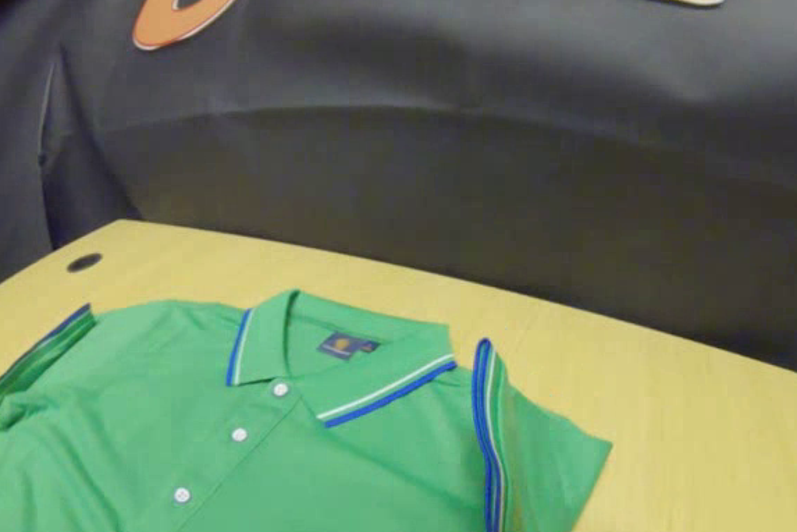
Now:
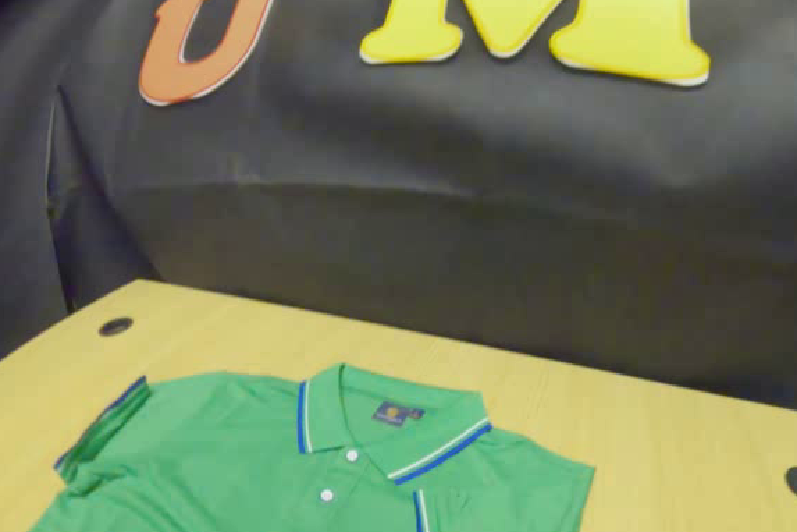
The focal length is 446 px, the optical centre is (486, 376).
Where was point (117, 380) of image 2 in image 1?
[72, 315]
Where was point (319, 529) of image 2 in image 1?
[221, 475]
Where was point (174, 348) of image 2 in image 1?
[134, 280]
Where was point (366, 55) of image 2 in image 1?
out of view
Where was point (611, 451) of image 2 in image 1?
[601, 408]
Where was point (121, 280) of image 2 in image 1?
[102, 222]
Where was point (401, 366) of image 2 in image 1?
[365, 300]
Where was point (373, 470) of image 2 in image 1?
[301, 407]
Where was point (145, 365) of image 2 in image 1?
[98, 296]
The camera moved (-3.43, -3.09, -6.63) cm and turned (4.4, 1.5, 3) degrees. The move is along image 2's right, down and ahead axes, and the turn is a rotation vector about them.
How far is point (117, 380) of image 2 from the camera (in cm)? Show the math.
In image 1: (72, 315)
Lens distortion: too large to triangulate
Estimated depth ≈ 35.8 cm
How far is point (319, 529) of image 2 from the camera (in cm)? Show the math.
In image 1: (221, 475)
Lens distortion: too large to triangulate
Estimated depth ≈ 25.9 cm
